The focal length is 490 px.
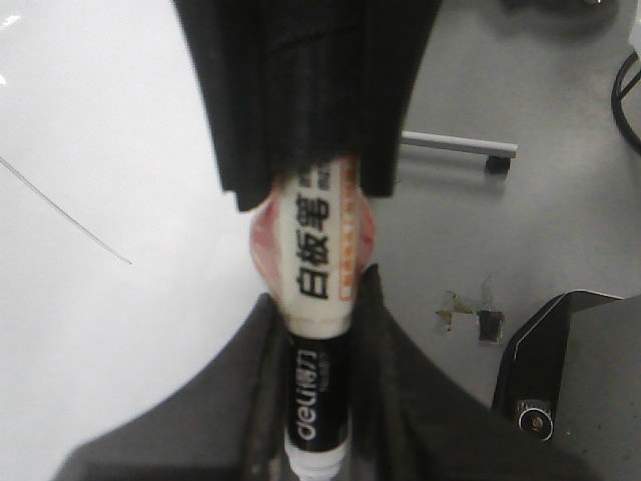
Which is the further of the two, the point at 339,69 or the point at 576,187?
the point at 576,187

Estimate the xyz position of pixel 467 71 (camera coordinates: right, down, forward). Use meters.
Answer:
(0.415, -0.417, 1.405)

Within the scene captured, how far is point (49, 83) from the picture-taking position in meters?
0.323

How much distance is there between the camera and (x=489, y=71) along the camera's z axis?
1.385 m

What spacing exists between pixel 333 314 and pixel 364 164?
33 mm

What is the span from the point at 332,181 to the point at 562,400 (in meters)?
0.833

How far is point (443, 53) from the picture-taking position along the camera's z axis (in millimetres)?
1462

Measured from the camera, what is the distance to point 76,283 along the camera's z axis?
13.13 inches

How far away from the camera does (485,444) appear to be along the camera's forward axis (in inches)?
2.40

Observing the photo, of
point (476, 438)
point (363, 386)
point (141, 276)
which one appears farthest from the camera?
point (141, 276)

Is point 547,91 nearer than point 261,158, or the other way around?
point 261,158

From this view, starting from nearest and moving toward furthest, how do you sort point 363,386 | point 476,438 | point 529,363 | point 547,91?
1. point 476,438
2. point 363,386
3. point 529,363
4. point 547,91

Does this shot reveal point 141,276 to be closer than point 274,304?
No

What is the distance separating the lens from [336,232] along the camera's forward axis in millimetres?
92

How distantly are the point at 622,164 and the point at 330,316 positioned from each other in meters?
1.269

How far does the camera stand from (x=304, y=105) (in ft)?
0.256

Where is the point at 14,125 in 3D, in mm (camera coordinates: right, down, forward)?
(-193, -58, 312)

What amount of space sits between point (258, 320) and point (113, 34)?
31.7cm

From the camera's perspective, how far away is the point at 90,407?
33.5 centimetres

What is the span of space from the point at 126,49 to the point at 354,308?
318mm

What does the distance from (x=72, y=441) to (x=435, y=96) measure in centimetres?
126.9

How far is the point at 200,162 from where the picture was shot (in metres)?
0.383

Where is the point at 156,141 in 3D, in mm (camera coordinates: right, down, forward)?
(-121, -56, 363)
